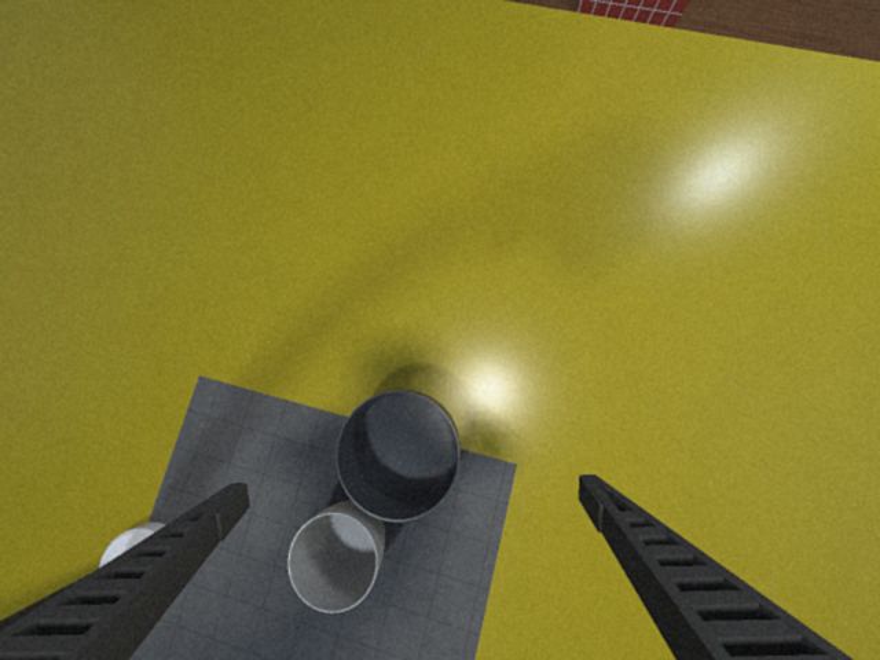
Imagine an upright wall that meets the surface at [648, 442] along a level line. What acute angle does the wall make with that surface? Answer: about 90°
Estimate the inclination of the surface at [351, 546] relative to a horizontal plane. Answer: about 0°
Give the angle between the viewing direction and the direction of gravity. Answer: about 10°
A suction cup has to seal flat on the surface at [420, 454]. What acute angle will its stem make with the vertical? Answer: about 0°
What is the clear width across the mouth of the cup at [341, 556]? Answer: about 0.085m
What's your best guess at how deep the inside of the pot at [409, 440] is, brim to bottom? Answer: about 0.052m
